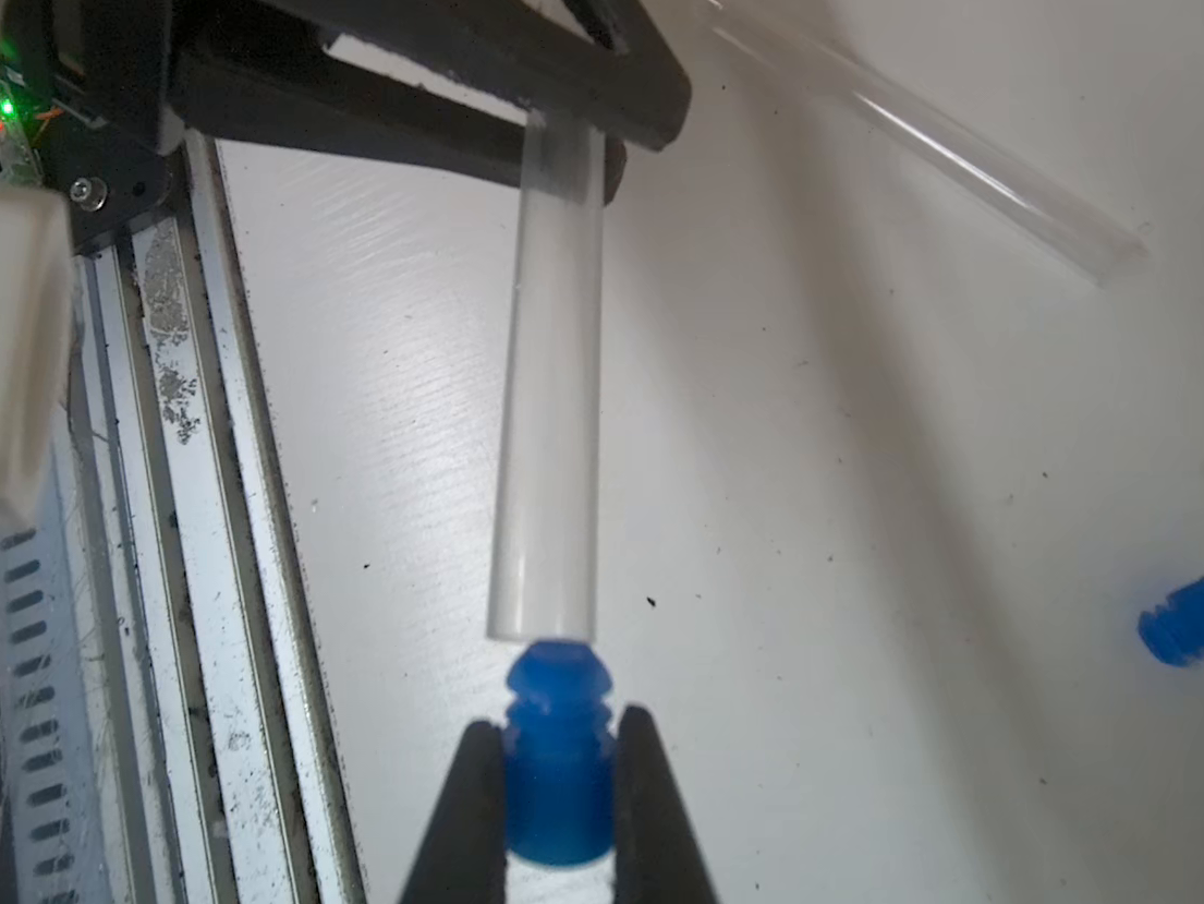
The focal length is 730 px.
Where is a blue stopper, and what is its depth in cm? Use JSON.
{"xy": [560, 746], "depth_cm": 8.5}
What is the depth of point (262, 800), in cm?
24.6
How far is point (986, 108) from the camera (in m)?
0.227
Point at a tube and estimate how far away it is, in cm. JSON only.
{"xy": [1011, 187], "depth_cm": 22.1}
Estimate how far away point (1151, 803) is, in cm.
18.8
